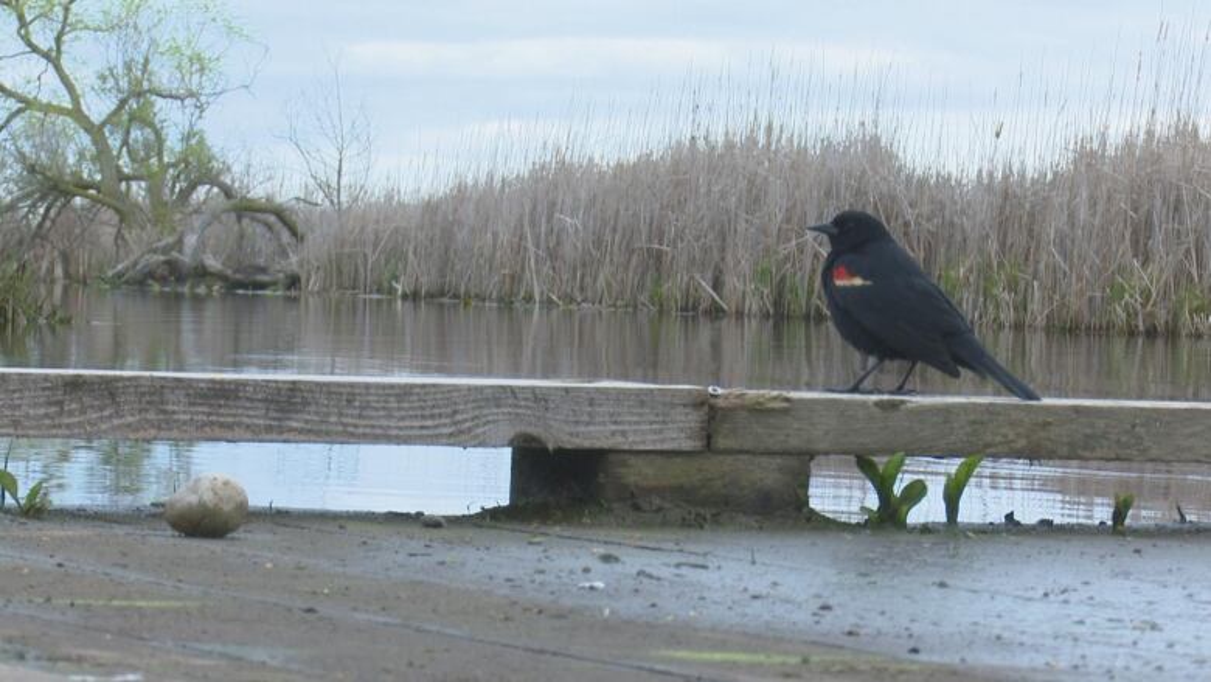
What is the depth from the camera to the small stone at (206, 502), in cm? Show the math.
Opposite edges: (163, 507), (249, 507)
Physical span across the view ≈ 20.8 cm
Span in the image = 249 - 163 = 86 px
Focal length ≈ 1970 px
Depth = focal length · physical span / span in the image = 1970 · 20.8 / 86 = 476.5 cm
